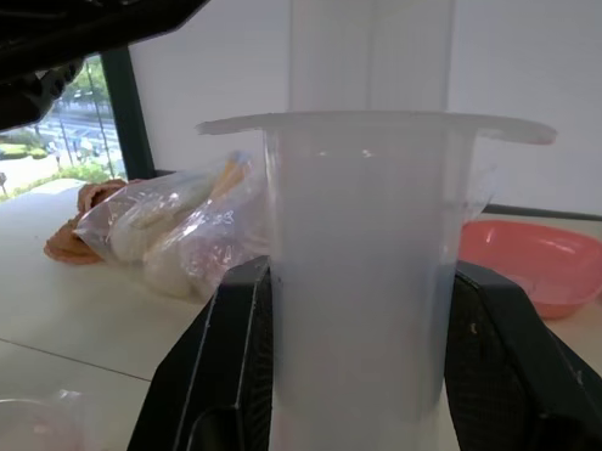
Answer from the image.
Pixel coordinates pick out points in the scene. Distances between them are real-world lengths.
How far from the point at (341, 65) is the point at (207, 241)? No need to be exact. 369 mm
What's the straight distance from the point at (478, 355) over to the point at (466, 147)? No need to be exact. 34 mm
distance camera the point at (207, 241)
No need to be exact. 442 mm
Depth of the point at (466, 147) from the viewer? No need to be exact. 82 mm
